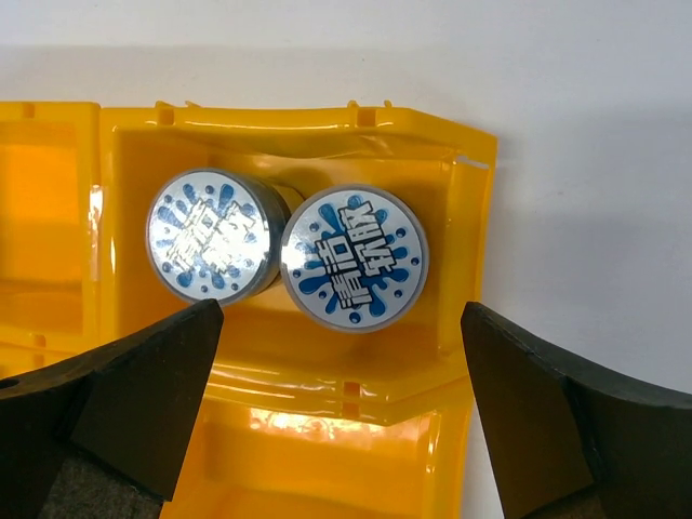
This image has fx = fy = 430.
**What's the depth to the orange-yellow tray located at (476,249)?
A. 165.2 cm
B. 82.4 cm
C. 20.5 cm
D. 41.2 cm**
C

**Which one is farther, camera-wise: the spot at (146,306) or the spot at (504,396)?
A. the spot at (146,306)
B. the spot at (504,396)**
A

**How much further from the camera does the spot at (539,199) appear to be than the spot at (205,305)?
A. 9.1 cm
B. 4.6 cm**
A

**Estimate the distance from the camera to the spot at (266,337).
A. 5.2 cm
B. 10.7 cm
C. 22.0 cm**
C

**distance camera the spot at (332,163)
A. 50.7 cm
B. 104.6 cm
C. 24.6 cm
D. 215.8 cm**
C

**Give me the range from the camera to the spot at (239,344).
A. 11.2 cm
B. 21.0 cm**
B

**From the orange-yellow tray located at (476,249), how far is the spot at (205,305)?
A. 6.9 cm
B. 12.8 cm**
B

